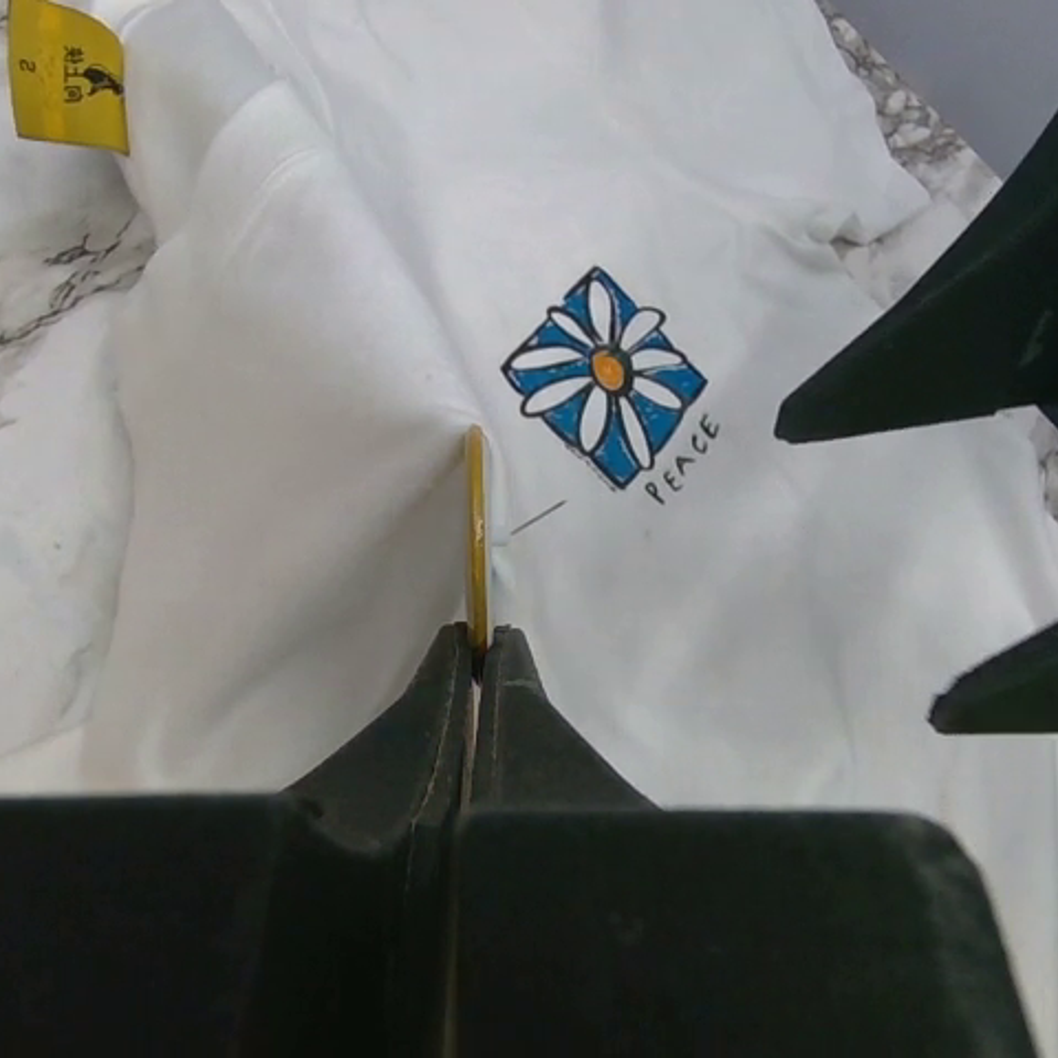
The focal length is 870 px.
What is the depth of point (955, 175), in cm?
49.0
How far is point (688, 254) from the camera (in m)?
0.388
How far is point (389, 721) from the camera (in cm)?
9.9
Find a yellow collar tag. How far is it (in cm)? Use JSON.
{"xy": [69, 71], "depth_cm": 23.3}
